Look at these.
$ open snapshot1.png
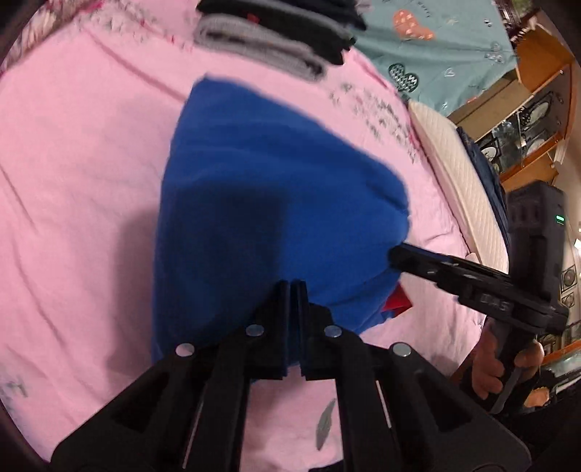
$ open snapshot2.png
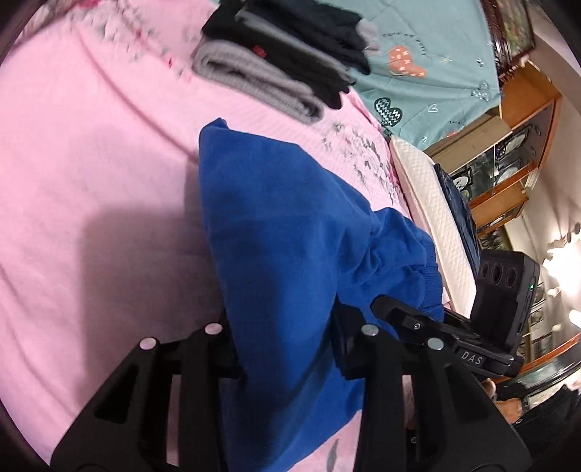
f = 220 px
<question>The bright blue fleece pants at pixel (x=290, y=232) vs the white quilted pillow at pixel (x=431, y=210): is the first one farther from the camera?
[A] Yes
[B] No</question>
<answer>[B]</answer>
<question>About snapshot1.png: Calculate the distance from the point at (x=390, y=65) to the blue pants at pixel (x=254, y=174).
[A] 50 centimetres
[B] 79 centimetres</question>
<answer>[B]</answer>
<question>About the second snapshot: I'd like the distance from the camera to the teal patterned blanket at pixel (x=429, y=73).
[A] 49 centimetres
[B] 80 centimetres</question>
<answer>[A]</answer>
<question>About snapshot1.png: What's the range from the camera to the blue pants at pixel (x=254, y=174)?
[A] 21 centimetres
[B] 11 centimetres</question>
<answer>[B]</answer>
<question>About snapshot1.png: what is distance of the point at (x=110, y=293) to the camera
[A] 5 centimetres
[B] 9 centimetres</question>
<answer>[B]</answer>
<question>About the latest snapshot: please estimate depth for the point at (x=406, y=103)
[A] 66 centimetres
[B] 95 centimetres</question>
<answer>[A]</answer>
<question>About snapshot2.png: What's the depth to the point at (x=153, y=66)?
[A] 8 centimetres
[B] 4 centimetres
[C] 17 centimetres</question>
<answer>[C]</answer>
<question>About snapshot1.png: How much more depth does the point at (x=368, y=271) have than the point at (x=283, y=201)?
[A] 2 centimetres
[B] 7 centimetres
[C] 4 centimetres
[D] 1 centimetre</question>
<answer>[A]</answer>
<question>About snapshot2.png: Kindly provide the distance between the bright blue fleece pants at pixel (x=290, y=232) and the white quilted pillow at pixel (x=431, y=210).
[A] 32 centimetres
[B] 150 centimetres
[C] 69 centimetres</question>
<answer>[C]</answer>
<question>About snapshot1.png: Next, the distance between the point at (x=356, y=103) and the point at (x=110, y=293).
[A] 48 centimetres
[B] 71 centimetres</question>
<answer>[A]</answer>
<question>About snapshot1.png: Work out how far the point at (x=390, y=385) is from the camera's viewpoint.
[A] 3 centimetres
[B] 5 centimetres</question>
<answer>[B]</answer>
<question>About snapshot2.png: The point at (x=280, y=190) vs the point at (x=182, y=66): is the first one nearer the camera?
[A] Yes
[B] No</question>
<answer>[A]</answer>
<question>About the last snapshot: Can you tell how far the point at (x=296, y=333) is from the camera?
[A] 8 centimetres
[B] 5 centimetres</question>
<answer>[A]</answer>
